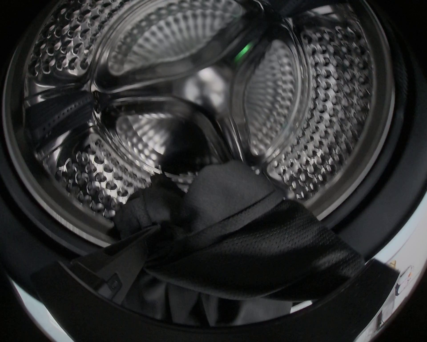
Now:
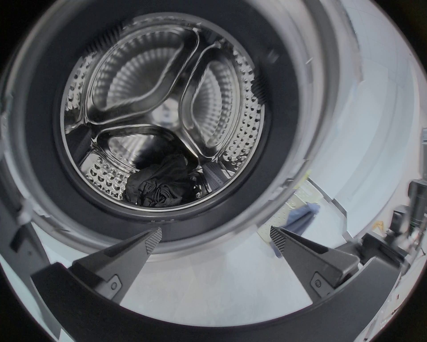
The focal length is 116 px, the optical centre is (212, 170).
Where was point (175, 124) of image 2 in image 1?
[216, 108]
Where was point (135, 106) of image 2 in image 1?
[163, 69]
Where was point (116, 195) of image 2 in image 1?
[107, 195]
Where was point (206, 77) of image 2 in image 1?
[271, 52]
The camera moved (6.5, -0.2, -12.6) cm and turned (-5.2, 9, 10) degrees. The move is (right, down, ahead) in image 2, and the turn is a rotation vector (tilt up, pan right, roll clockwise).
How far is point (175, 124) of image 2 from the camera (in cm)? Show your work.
Match in image 1: (216, 108)
Lens distortion: too large to triangulate
Depth: about 32.9 cm
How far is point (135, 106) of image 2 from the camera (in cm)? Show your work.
Match in image 1: (163, 69)
Lens distortion: too large to triangulate
Depth: about 25.3 cm
